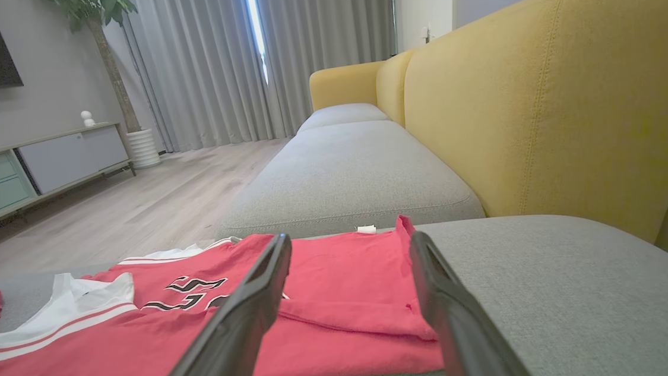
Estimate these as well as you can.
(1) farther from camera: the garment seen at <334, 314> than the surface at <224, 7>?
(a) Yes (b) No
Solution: (b) No
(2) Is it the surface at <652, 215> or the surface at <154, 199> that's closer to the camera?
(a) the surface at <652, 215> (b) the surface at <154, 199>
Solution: (a) the surface at <652, 215>
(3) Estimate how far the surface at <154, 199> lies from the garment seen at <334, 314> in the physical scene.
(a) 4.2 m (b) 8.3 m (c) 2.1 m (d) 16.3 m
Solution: (c) 2.1 m
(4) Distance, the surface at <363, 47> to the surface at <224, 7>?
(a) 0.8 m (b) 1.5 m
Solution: (b) 1.5 m
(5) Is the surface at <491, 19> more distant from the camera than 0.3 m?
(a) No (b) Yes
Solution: (b) Yes
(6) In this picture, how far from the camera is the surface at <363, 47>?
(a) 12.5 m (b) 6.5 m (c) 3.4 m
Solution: (c) 3.4 m
